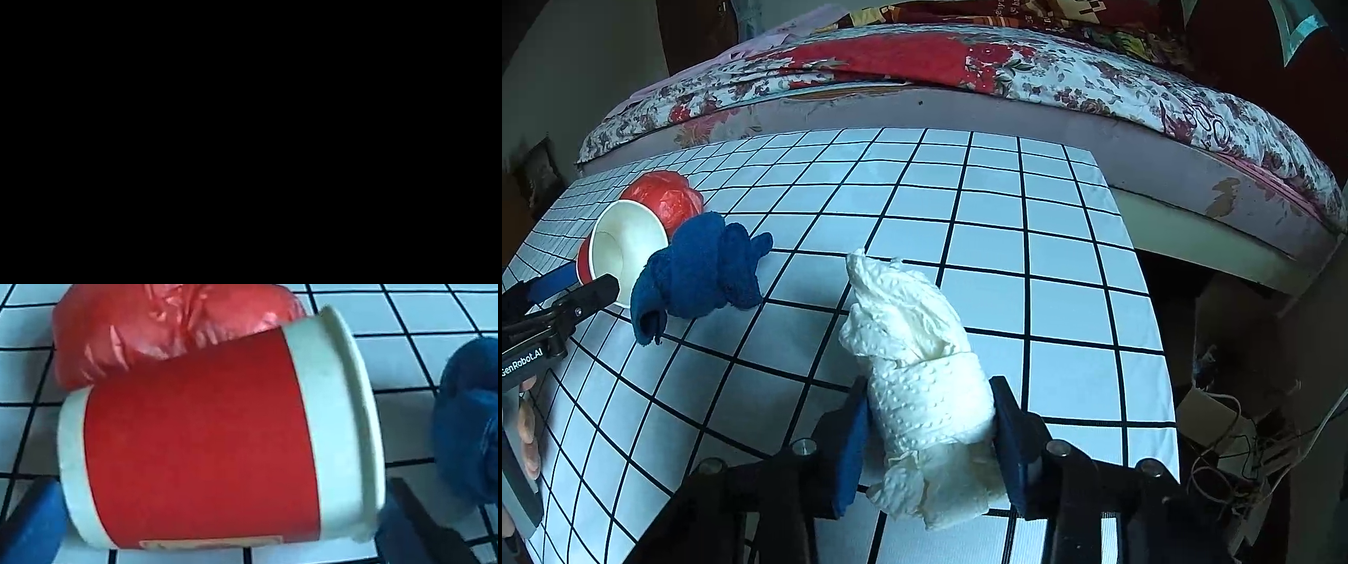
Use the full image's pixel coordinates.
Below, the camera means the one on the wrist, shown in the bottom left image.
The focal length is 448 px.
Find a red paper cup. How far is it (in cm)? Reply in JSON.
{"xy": [219, 440], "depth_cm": 10.5}
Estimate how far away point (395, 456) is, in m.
0.161
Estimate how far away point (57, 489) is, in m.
0.110
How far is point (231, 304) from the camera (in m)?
0.163
